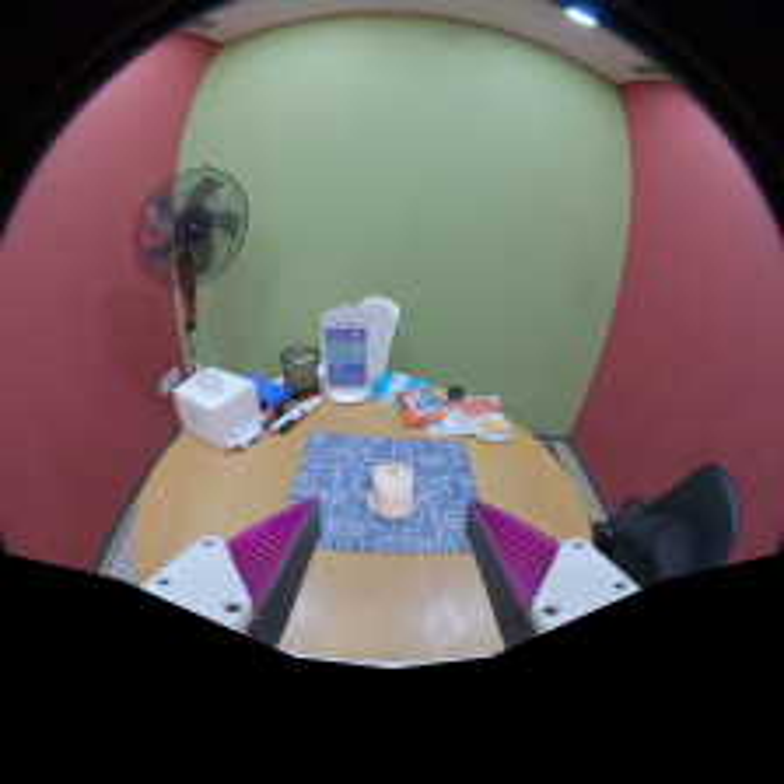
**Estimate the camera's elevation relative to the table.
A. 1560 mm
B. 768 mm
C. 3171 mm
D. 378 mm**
D

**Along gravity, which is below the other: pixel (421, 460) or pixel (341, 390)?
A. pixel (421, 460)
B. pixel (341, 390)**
A

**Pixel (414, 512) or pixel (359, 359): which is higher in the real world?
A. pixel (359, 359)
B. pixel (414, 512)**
A

